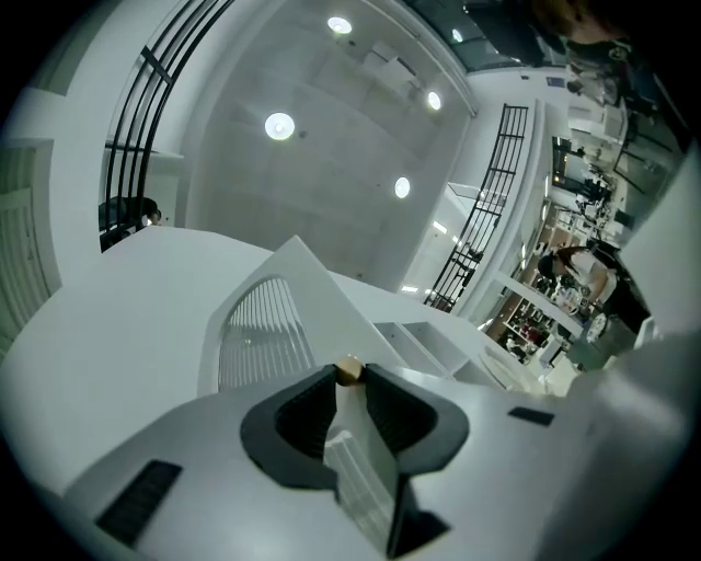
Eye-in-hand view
The surface at (414, 210) sits 17.0ft from the camera.
From where the picture was taken, the surface at (468, 231) is about 14.4ft away.
Seen from the camera, the surface at (454, 228) lies further off than the surface at (290, 169) by about 6.8ft.
Along the camera's viewing axis, the surface at (211, 245) is 4.2ft out.
The camera is separated from the surface at (414, 284) by 20.3ft.
The camera is separated from the surface at (372, 187) by 14.6ft.
Measured in 3D, the distance from the surface at (454, 228) to the surface at (290, 169) is 18.9ft.
